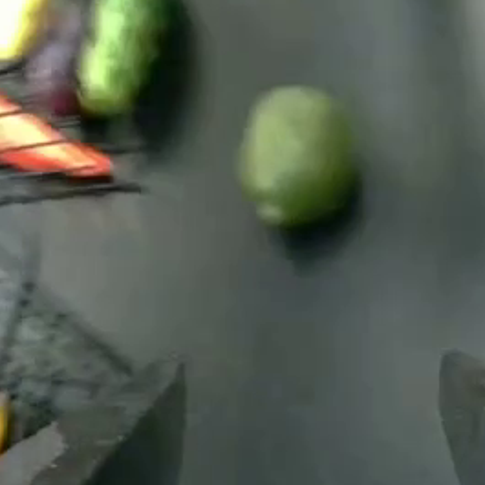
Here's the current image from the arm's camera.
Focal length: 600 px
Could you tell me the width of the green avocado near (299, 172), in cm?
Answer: about 5.5 centimeters
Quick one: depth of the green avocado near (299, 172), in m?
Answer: about 0.267 meters
